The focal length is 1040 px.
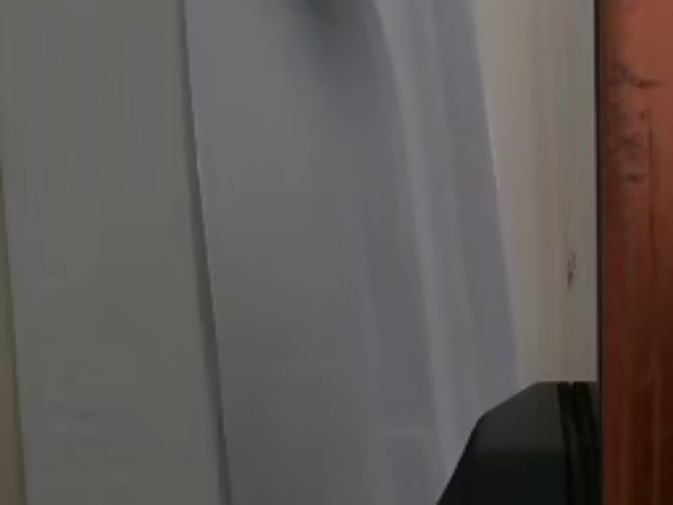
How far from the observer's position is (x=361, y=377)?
194 millimetres

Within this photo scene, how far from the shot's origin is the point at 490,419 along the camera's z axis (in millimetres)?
81

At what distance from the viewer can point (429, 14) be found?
0.250 metres

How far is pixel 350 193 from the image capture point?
205mm

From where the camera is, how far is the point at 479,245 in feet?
0.791

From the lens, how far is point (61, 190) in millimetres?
119

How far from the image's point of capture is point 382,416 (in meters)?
0.199

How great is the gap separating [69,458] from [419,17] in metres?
0.158

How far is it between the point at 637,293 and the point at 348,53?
159 mm

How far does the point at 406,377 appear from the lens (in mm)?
208

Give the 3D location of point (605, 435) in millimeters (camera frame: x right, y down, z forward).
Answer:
(16, 11, 60)

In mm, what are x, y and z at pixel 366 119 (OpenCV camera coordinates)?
(7, -27, 214)

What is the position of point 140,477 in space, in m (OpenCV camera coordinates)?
(-0.021, 0.025, 0.120)

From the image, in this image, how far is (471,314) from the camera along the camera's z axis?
23.3 centimetres
